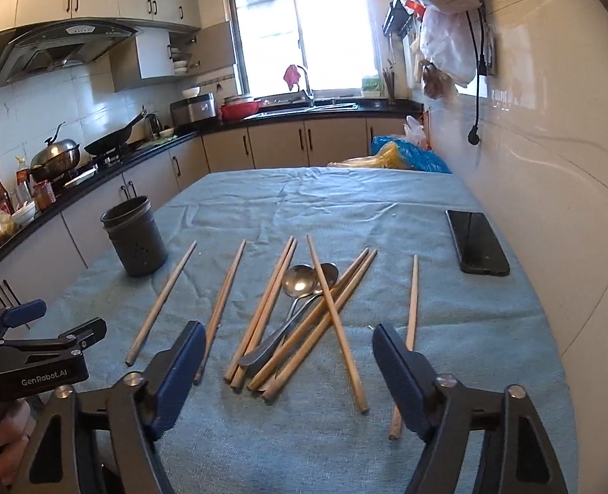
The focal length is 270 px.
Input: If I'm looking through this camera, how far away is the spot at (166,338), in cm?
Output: approximately 24.8 centimetres
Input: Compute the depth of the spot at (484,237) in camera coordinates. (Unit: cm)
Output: approximately 34.0 centimetres
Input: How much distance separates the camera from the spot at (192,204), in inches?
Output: approximately 21.9 inches
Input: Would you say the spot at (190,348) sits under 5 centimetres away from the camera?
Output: no
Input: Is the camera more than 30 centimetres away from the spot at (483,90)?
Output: yes
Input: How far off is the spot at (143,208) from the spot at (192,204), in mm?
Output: approximately 242 millimetres
